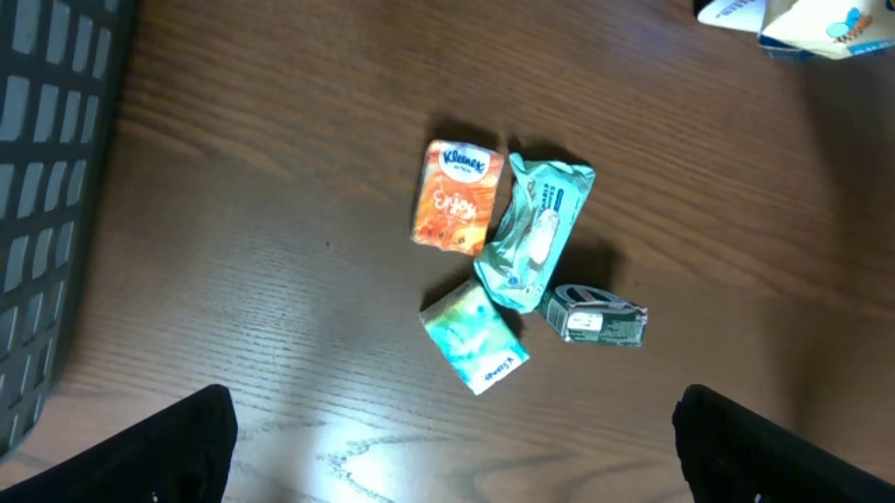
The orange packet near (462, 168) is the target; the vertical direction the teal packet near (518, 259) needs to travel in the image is up.
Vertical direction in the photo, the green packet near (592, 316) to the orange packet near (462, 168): up.
